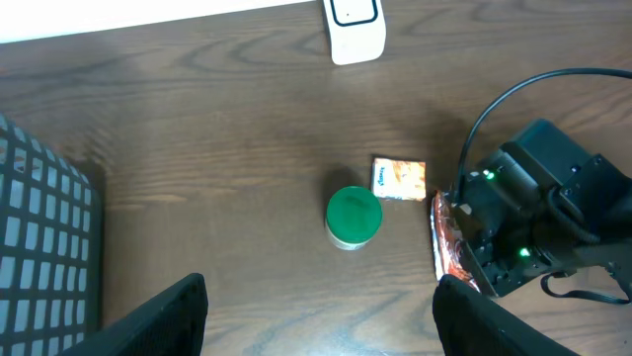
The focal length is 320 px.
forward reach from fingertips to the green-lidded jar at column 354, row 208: 25.1 centimetres
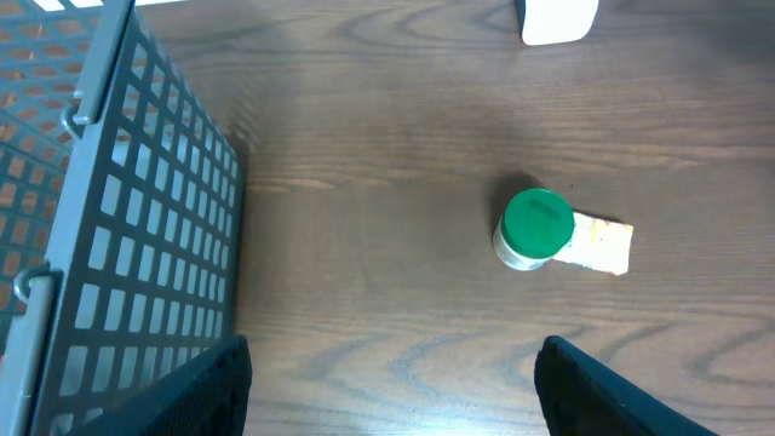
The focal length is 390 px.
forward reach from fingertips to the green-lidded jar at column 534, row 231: 25.4 centimetres
